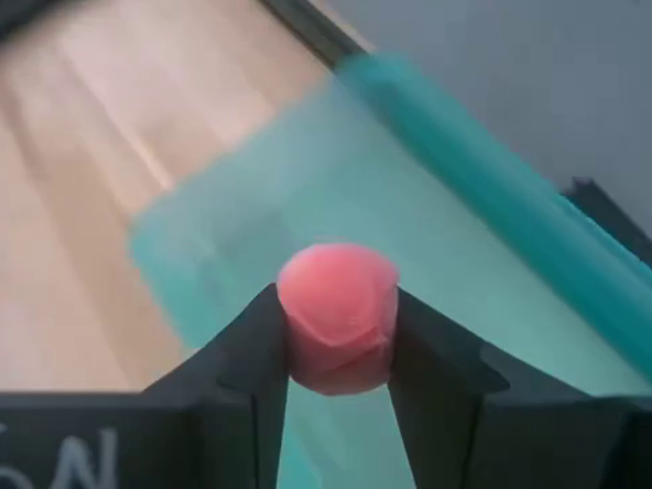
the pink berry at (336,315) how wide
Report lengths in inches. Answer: 0.9 in
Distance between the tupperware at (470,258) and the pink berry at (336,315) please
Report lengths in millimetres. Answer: 202 mm
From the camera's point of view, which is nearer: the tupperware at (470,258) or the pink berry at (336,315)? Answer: the pink berry
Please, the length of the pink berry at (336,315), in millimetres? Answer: 32 mm
